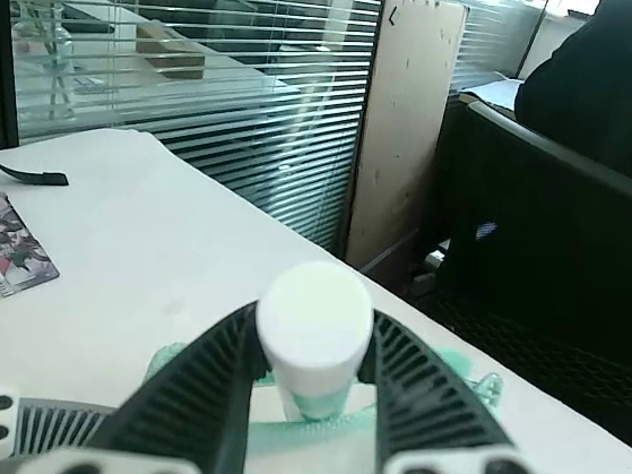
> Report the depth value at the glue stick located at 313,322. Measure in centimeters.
Roughly 11.9 cm.
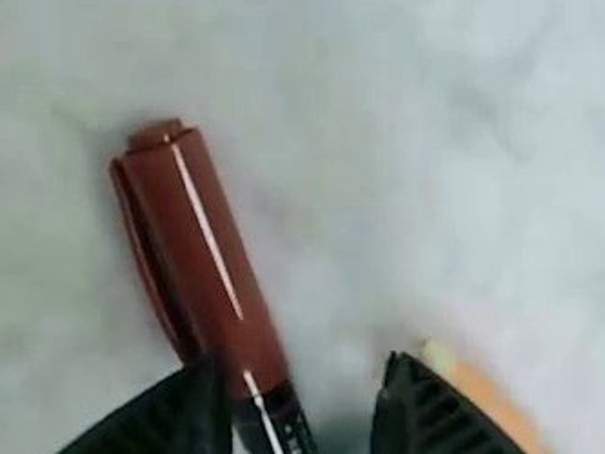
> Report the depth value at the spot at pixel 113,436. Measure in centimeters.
Roughly 11.4 cm.
